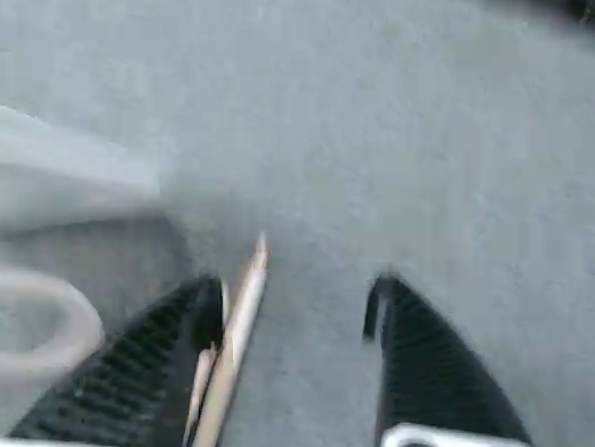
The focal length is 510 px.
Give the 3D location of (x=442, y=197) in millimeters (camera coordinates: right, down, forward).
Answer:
(93, -17, 333)

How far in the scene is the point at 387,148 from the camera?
1.133ft

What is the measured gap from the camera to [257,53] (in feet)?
1.211

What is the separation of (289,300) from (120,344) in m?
0.196

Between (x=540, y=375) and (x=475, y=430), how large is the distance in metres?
0.241

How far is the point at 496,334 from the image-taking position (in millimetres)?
301

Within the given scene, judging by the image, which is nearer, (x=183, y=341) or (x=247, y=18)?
(x=183, y=341)

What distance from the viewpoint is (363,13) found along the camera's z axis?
1.285ft

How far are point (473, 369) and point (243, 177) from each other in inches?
9.67

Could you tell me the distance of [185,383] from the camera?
4.27 inches

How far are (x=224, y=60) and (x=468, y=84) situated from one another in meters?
0.175

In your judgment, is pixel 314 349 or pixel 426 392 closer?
pixel 426 392

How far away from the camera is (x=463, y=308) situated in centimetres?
30.5

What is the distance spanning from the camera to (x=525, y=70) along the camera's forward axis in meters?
0.381

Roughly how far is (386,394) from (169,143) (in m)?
0.273

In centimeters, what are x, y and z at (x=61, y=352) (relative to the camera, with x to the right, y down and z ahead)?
(-12.8, 7.0, 27.7)

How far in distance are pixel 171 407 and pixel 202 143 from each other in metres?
0.257

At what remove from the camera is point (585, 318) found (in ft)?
1.012

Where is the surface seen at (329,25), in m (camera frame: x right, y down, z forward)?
(0.024, -0.147, 0.384)

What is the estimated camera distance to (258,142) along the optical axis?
13.35 inches

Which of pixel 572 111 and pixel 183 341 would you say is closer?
pixel 183 341
